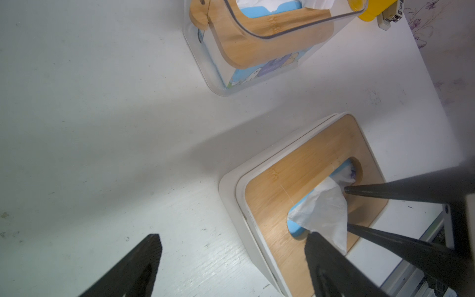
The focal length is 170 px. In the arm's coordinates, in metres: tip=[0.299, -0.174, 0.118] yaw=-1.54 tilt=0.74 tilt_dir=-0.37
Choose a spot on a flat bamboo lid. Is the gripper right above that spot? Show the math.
Flat bamboo lid: pixel (295, 167)
Going straight down, the gripper lands at: (203, 210)
Gap right in the picture ≈ 0.076 m
Gap up in the picture ≈ 0.045 m
Picture right, in the arm's axes = (cos(yaw), sin(yaw)) = (cos(-1.54), sin(-1.54)) = (0.031, -1.000)
Picture up, in the arm's axes = (-sin(yaw), cos(yaw)) = (1.000, 0.031)
Move = gap right × picture right + gap up × picture up = 0.076 × (0.031, -1.000) + 0.045 × (1.000, 0.031) = (0.047, -0.075) m
Target = tip + move = (0.299, -0.174) + (0.047, -0.075) = (0.346, -0.249) m
Length of the move = √(0.047² + (-0.075)²) = 0.089 m
Lined up (within 0.02 m)? 0.089 ≥ 0.02, so no
